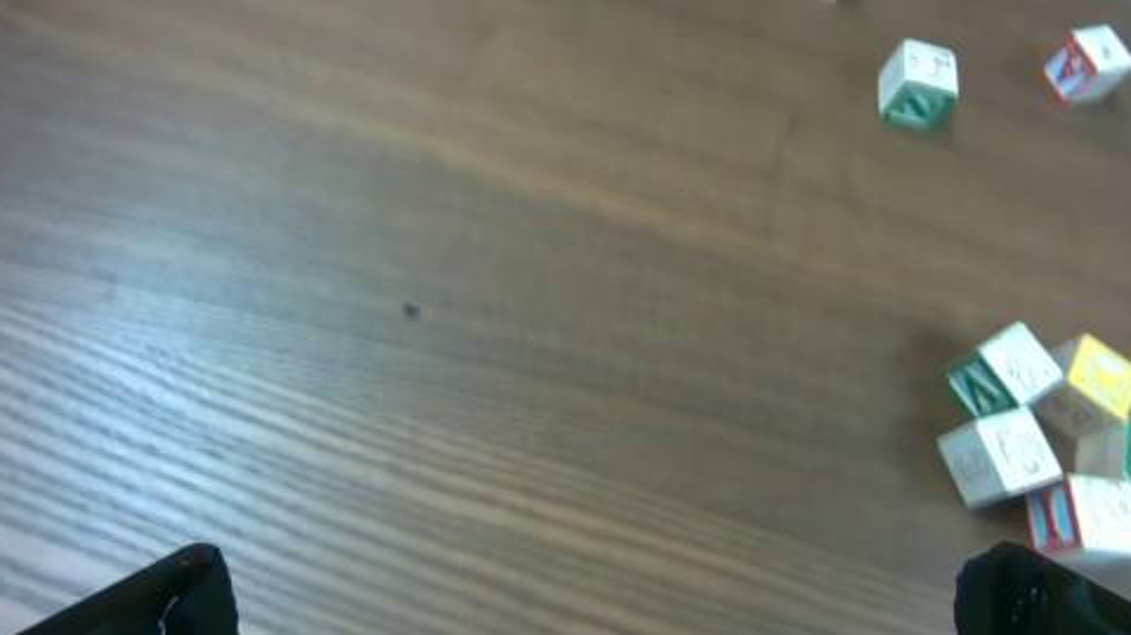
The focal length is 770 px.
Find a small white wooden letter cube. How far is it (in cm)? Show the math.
Location: (999, 456)
Edges: (952, 474), (1047, 440)
Span in the image = sqrt((1047 - 952)**2 + (474 - 440)**2) = 101 px
Real span ~ 4.0 cm
Distance from the camera = focal length * real span / span in the image = 770 * 4.0 / 101 = 30.5 cm
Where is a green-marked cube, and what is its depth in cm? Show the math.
Location: (999, 378)
Edges: (963, 402), (1044, 350)
Span in the image = sqrt((1044 - 963)**2 + (402 - 350)**2) = 96 px
Real span ~ 4.1 cm
Distance from the camera = focal length * real span / span in the image = 770 * 4.1 / 96 = 32.9 cm
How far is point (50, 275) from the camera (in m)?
0.297
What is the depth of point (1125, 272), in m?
0.406
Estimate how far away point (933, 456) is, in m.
0.335
